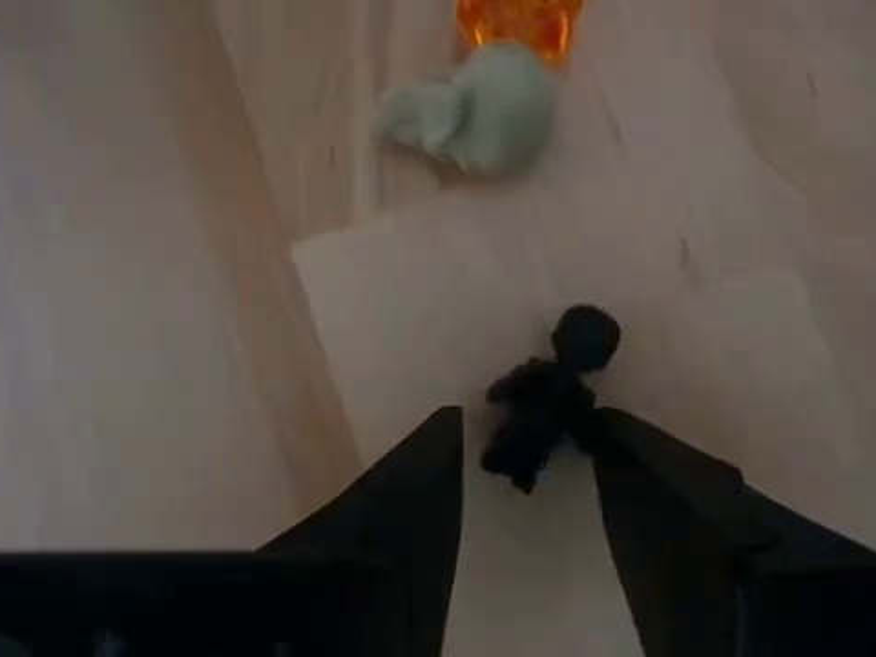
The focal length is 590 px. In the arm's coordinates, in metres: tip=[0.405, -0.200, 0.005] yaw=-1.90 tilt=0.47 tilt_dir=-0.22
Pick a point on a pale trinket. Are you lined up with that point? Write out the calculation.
Pale trinket: at (477, 110)
Going straight down, the gripper lands at: (544, 437)
Gap right in the image ≈ -0.012 m
Gap up in the image ≈ 0.058 m
Image right, in the arm's axes = (cos(yaw), sin(yaw)) = (cos(-1.90), sin(-1.90)) = (-0.323, -0.946)
Image up, in the arm's axes = (-sin(yaw), cos(yaw)) = (0.946, -0.323)
Move = gap right × image right + gap up × image up = -0.012 × (-0.323, -0.946) + 0.058 × (0.946, -0.323) = (0.059, -0.007) m
Goal = tip + move = (0.405, -0.200) + (0.059, -0.007) = (0.464, -0.207) m
Length of the move = √(0.059² + (-0.007)²) = 0.059 m
Lined up (within 0.02 m)? 0.059 ≥ 0.02, so no
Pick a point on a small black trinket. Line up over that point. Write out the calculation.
Small black trinket: at (541, 406)
Going straight down, the gripper lands at: (544, 437)
Gap right in the image ≈ -0.001 m
Gap up in the image ≈ 0.006 m
Image right, in the arm's axes = (cos(yaw), sin(yaw)) = (cos(-1.90), sin(-1.90)) = (-0.323, -0.946)
Image up, in the arm's axes = (-sin(yaw), cos(yaw)) = (0.946, -0.323)
Move = gap right × image right + gap up × image up = -0.001 × (-0.323, -0.946) + 0.006 × (0.946, -0.323) = (0.006, -0.001) m
Goal = tip + move = (0.405, -0.200) + (0.006, -0.001) = (0.411, -0.201) m
Length of the move = √(0.006² + (-0.001)²) = 0.006 m
Already lined up (within 0.02 m)? 0.006 < 0.02, so yes
